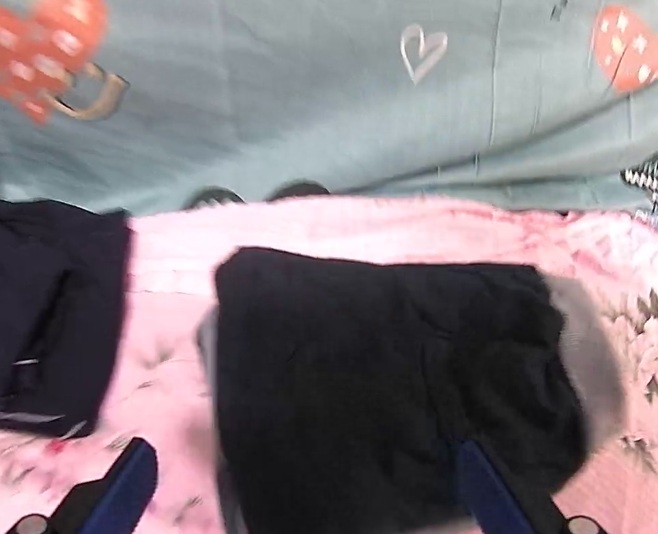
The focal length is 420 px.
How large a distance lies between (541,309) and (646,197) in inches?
17.38

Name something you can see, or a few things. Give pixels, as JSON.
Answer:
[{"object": "grey ribbed band", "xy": [590, 344]}]

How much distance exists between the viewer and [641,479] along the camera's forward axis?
252 millimetres

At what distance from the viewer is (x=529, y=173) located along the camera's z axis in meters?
0.44

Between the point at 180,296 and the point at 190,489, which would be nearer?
the point at 190,489

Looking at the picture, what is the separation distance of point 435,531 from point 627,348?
29.2cm

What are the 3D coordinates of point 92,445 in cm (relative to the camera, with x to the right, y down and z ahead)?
(-17.2, 12.5, 24.8)

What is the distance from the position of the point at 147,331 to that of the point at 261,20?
0.28m

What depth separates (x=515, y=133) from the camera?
392mm

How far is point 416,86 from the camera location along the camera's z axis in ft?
1.19

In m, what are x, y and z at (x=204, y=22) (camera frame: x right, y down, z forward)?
(-0.097, -0.205, 0.293)

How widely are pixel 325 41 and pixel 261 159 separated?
0.430 ft

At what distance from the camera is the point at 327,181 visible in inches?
15.70

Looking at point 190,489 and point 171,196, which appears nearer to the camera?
point 190,489

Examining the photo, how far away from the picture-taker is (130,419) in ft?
0.88

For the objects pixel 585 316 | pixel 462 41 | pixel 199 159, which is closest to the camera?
pixel 585 316

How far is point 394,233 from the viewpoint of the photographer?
0.39m

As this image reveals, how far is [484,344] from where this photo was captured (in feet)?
0.78
